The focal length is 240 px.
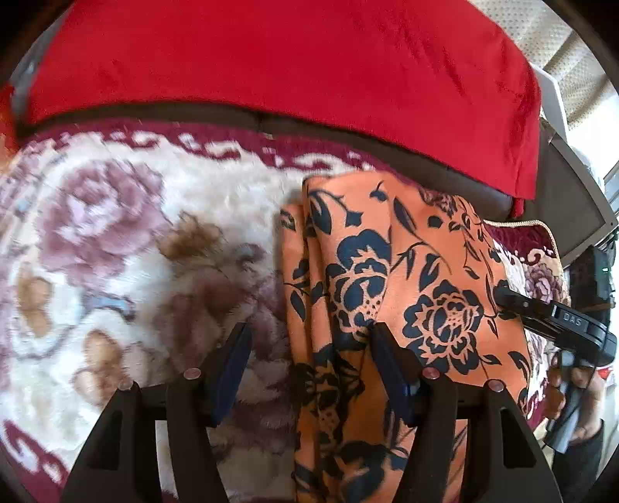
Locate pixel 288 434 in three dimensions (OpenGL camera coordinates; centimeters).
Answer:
(-1.4, -11.2, -12.7)

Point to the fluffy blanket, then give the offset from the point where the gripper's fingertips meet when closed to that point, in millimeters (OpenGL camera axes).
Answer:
[116, 240], offset (-155, 54, -14)

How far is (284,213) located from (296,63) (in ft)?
0.908

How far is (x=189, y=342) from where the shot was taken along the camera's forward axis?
13.9 cm

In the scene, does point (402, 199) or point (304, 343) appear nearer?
point (304, 343)

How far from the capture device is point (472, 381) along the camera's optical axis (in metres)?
0.118

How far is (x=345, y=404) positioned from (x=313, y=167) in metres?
0.238

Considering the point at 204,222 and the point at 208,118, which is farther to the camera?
the point at 208,118

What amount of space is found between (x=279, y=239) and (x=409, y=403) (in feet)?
0.528

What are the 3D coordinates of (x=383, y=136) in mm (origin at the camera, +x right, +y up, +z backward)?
(122, 209, -338)

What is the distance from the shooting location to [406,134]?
1.118ft

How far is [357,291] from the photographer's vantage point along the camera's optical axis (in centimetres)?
12.5

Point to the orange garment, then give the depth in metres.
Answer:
[406,271], 0.142 metres

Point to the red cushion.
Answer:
(271,58)

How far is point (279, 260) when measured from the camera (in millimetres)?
189

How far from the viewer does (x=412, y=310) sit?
0.134 metres

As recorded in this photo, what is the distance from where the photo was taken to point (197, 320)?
0.147 metres

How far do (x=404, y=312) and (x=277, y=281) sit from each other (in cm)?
9.5

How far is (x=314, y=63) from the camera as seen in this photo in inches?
10.45

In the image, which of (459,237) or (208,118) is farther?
(208,118)
